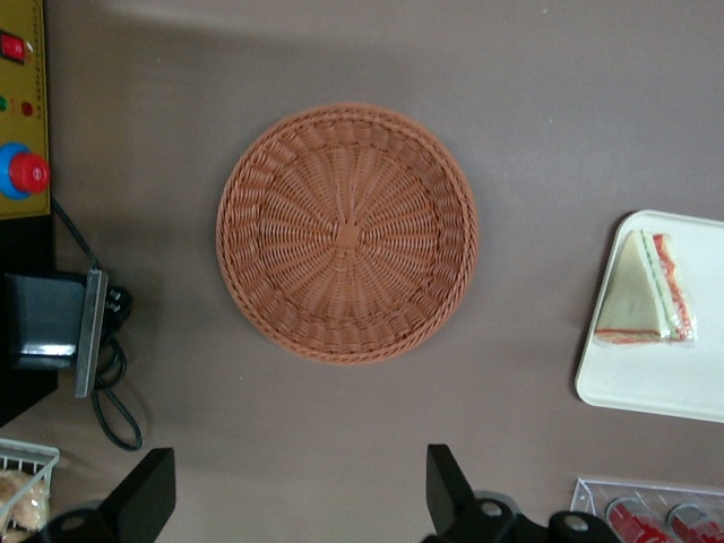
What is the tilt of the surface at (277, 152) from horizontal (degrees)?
49
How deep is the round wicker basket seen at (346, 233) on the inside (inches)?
1.8
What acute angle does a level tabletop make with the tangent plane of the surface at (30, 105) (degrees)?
89
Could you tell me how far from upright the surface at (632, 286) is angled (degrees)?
5
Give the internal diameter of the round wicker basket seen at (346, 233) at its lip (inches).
10.8
